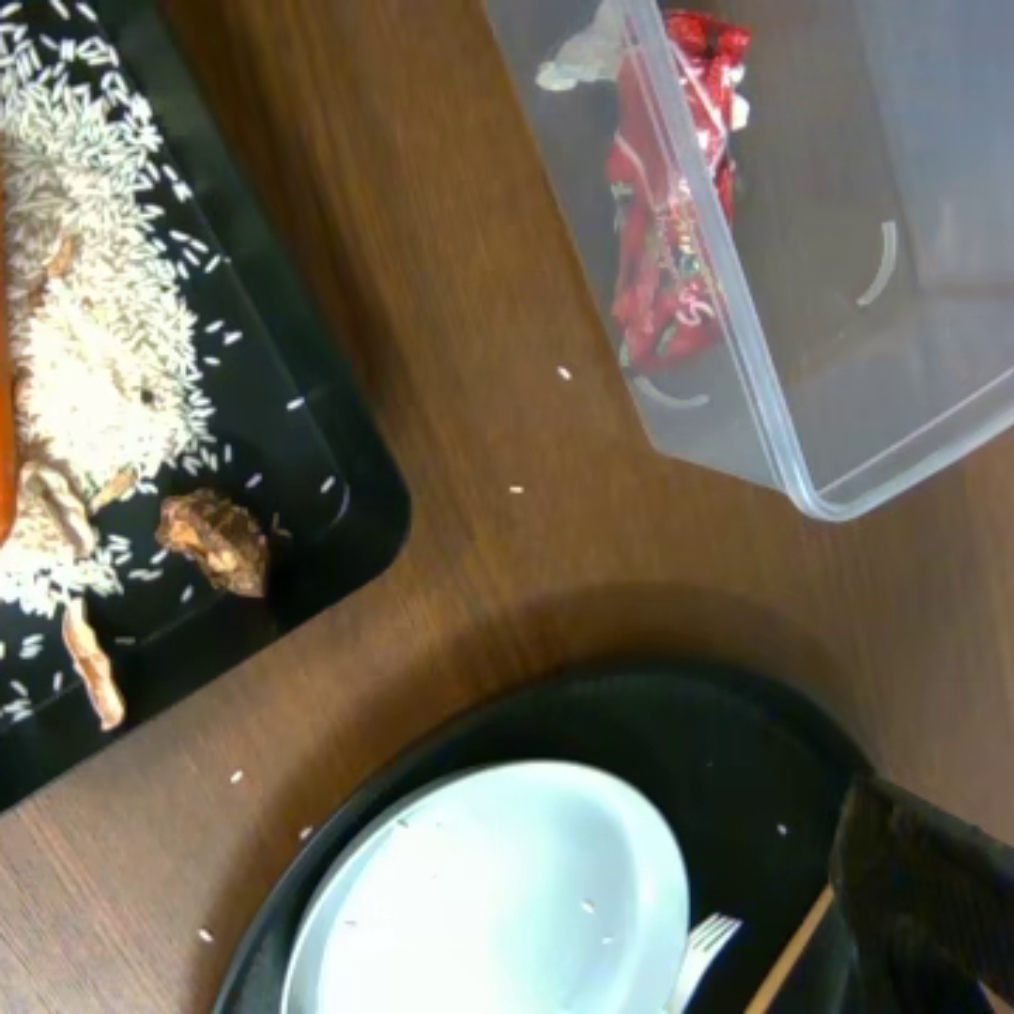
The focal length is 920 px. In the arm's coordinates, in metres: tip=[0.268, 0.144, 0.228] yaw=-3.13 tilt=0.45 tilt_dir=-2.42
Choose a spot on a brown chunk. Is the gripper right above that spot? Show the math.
Brown chunk: pixel (212, 533)
Going straight down, the gripper lands at: (160, 498)
Error right in the image ≈ 0.015 m
Error up in the image ≈ -0.011 m
Image right, in the arm's axes = (cos(yaw), sin(yaw)) = (cos(-3.13), sin(-3.13)) = (-1.000, -0.012)
Image up, in the arm's axes = (-sin(yaw), cos(yaw)) = (0.012, -1.000)
Move = error right × image right + error up × image up = 0.015 × (-1.000, -0.012) + (-0.011) × (0.012, -1.000) = (-0.015, 0.011) m
Goal = tip + move = (0.268, 0.144) + (-0.015, 0.011) = (0.253, 0.155) m
Distance to move = √((-0.015)² + 0.011²) = 0.019 m
Lined up (within 0.02 m)? 0.019 < 0.02, so yes
